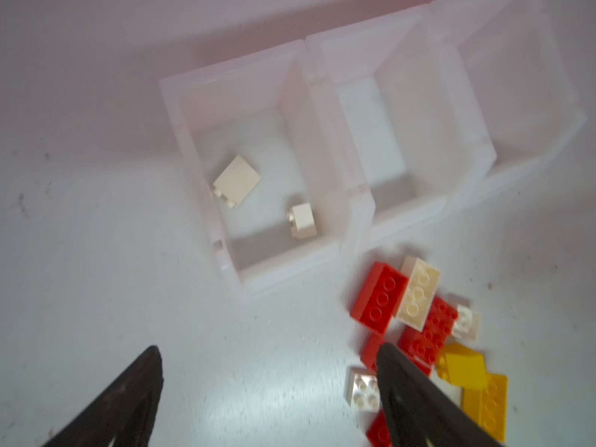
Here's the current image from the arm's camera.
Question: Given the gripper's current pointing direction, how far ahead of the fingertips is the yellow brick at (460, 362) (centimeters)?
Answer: about 10.9 cm

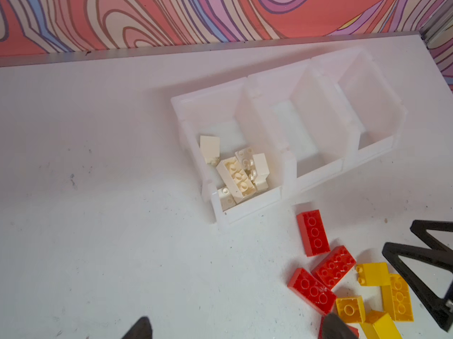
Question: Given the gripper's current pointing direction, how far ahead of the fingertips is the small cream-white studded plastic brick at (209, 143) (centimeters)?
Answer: about 32.2 cm

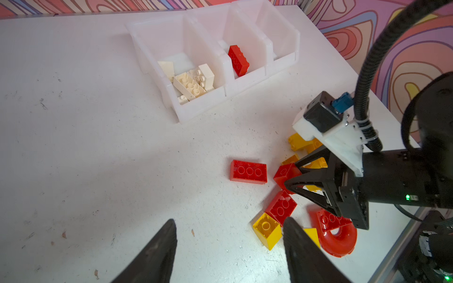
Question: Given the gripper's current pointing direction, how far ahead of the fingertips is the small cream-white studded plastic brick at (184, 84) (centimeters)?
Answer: about 26.9 cm

